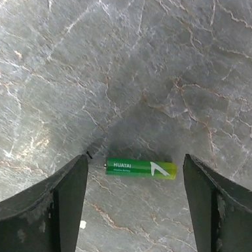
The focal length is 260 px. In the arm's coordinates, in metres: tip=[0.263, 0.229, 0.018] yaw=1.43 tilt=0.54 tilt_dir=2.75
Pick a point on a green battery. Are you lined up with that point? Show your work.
Green battery: at (140, 168)
Going straight down, the gripper lands at: (134, 159)
Gap right in the image ≈ 0.004 m
Gap up in the image ≈ -0.006 m
Image right, in the arm's axes = (cos(yaw), sin(yaw)) = (cos(1.43), sin(1.43)) = (0.140, 0.990)
Image up, in the arm's axes = (-sin(yaw), cos(yaw)) = (-0.990, 0.140)
Move = gap right * image right + gap up * image up = 0.004 * (0.140, 0.990) + (-0.006) * (-0.990, 0.140) = (0.006, 0.003) m
New position = tip + move = (0.263, 0.229) + (0.006, 0.003) = (0.269, 0.232) m
Distance to move = sqrt(0.006^2 + 0.003^2) = 0.007 m
Lined up (within 0.02 m)? 0.007 < 0.02, so yes
